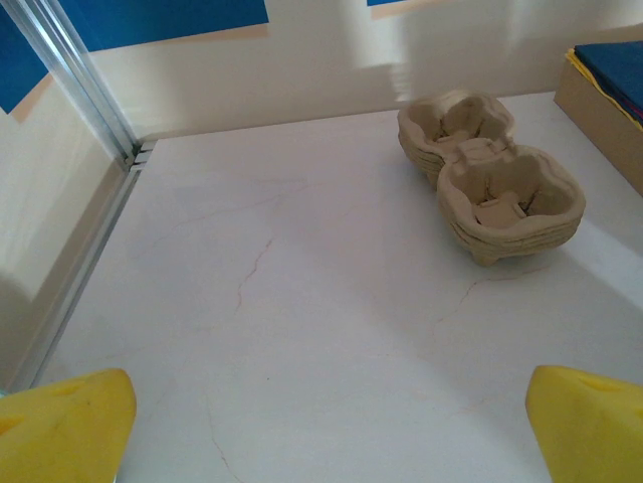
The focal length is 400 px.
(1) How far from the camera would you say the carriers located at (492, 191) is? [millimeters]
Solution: About 374 mm
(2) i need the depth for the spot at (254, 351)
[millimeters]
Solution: About 346 mm
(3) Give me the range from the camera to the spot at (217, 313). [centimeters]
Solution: About 37.9 cm
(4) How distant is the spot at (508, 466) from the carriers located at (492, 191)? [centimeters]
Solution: About 23.0 cm
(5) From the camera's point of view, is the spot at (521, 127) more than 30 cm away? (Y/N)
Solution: Y
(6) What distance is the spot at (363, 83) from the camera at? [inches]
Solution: About 21.8 in
